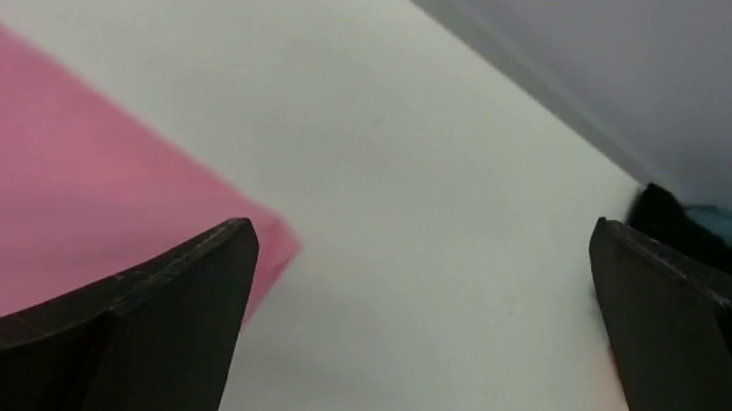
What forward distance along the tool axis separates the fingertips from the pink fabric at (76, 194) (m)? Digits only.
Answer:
0.076
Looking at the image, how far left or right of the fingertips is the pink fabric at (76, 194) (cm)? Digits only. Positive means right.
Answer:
-16.3
